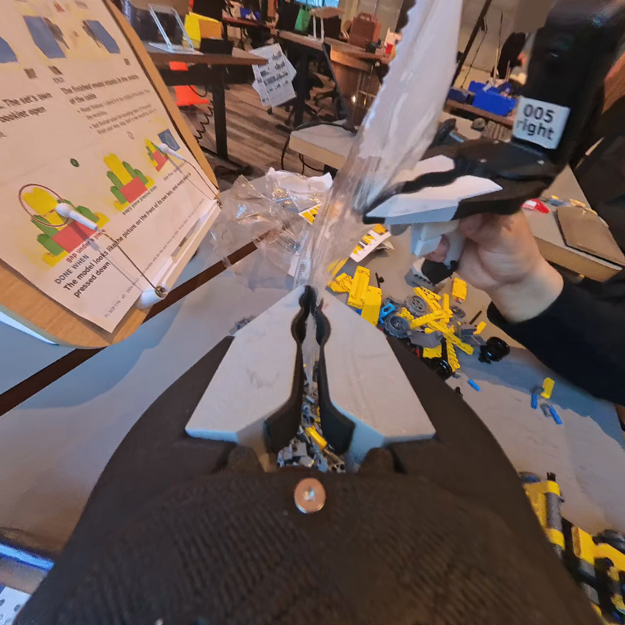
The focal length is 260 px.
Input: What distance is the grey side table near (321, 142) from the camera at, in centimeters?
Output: Seen from the camera, the grey side table near (321, 142) lies at a depth of 65.5 cm.
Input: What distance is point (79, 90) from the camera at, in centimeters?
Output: Seen from the camera, point (79, 90) lies at a depth of 23.1 cm.
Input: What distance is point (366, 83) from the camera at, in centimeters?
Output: Seen from the camera, point (366, 83) lies at a depth of 340.0 cm.
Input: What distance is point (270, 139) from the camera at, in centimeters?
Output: Seen from the camera, point (270, 139) lies at a depth of 282.5 cm.
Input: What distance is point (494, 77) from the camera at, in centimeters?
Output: Seen from the camera, point (494, 77) lies at a depth of 388.4 cm.
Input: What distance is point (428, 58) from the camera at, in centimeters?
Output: Seen from the camera, point (428, 58) lies at a depth of 11.4 cm.
